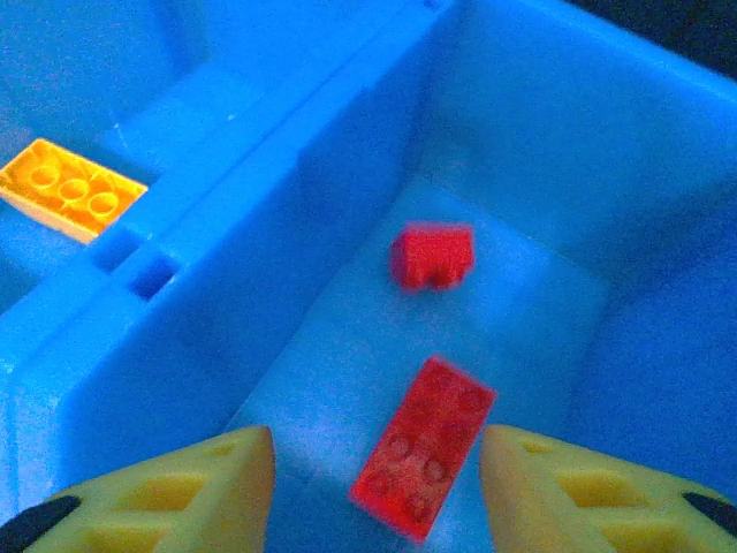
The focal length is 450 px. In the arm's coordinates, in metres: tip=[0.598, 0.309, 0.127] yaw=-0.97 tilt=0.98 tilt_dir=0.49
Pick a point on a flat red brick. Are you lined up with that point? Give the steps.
Flat red brick: at (424, 444)
Going straight down, the gripper lands at: (336, 489)
Error right in the image ≈ 0.032 m
Error up in the image ≈ 0.015 m
Image right, in the arm's axes = (cos(yaw), sin(yaw)) = (cos(-0.97), sin(-0.97)) = (0.565, -0.825)
Image up, in the arm's axes = (-sin(yaw), cos(yaw)) = (0.825, 0.565)
Move = error right · image right + error up · image up = 0.032 · (0.565, -0.825) + 0.015 · (0.825, 0.565) = (0.030, -0.018) m
New position = tip + move = (0.598, 0.309) + (0.030, -0.018) = (0.628, 0.291) m
Distance to move = √(0.030² + (-0.018)²) = 0.035 m
Lined up (within 0.02 m)? 0.035 ≥ 0.02, so no
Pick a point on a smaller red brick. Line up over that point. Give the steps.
Smaller red brick: at (432, 254)
Going straight down, the gripper lands at: (336, 489)
Error right in the image ≈ 0.039 m
Error up in the image ≈ 0.099 m
Image right, in the arm's axes = (cos(yaw), sin(yaw)) = (cos(-0.97), sin(-0.97)) = (0.565, -0.825)
Image up, in the arm's axes = (-sin(yaw), cos(yaw)) = (0.825, 0.565)
Move = error right · image right + error up · image up = 0.039 · (0.565, -0.825) + 0.099 · (0.825, 0.565) = (0.104, 0.024) m
New position = tip + move = (0.598, 0.309) + (0.104, 0.024) = (0.702, 0.333) m
Distance to move = √(0.104² + 0.024²) = 0.107 m
Lined up before the move (within 0.02 m)? 0.107 ≥ 0.02, so no
